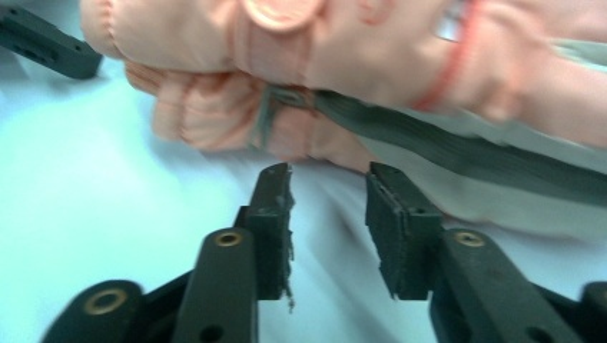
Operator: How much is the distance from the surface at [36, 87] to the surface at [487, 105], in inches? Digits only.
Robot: 9.0
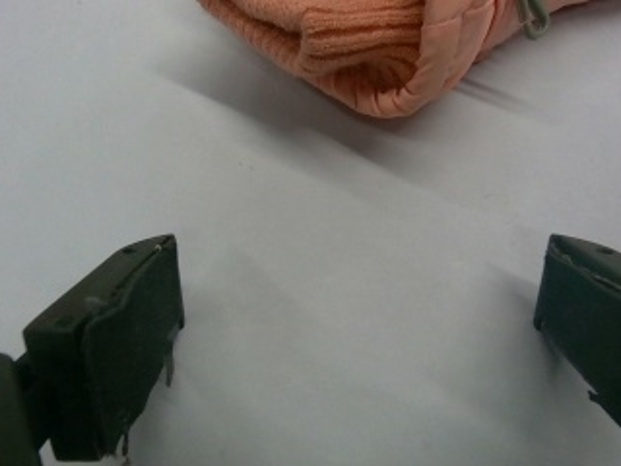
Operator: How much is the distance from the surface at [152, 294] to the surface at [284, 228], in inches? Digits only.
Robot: 2.0
